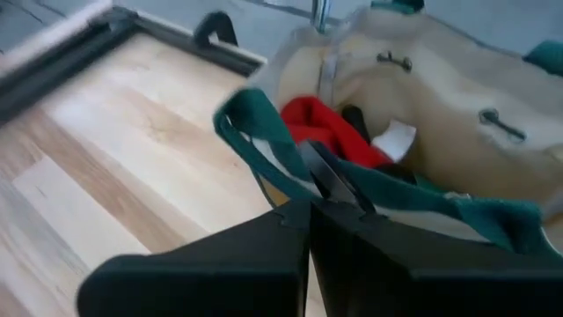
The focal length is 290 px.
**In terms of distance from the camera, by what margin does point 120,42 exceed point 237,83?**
8.1 cm

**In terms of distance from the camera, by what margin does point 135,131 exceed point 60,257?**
8.0 cm

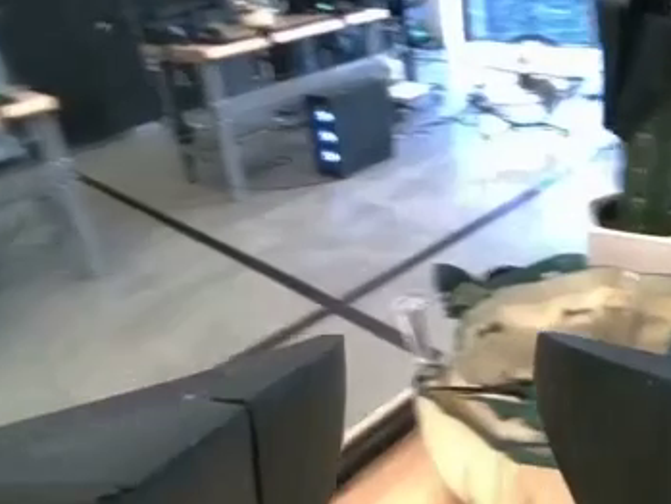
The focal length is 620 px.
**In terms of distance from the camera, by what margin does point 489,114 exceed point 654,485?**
411.1 cm

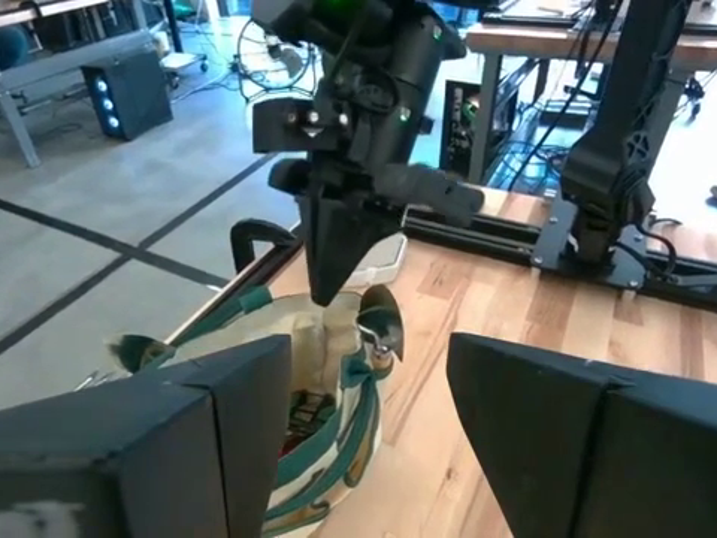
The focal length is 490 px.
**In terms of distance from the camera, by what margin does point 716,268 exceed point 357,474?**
28.1 cm

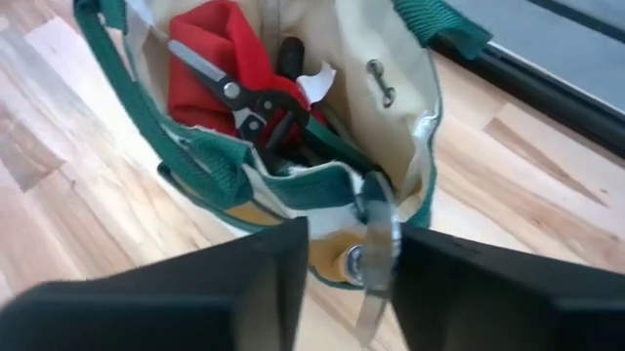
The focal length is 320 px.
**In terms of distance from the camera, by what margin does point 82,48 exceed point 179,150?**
19.9 cm

